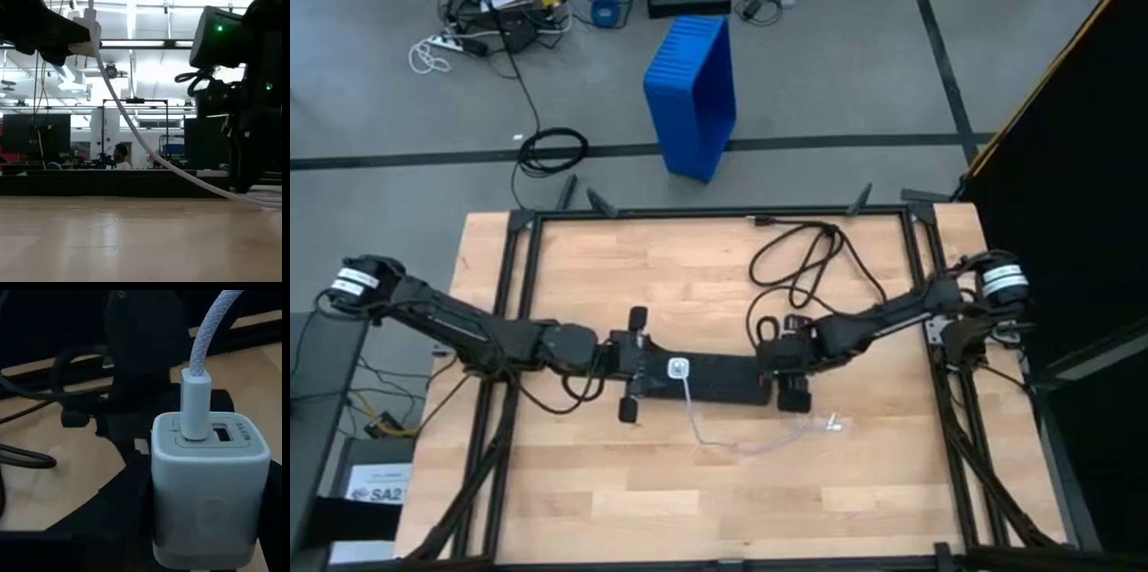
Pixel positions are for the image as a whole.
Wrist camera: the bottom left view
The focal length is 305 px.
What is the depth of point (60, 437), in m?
0.473
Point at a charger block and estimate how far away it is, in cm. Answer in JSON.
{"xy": [207, 480], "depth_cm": 7.8}
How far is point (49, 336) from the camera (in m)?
1.086
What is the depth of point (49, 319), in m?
1.055
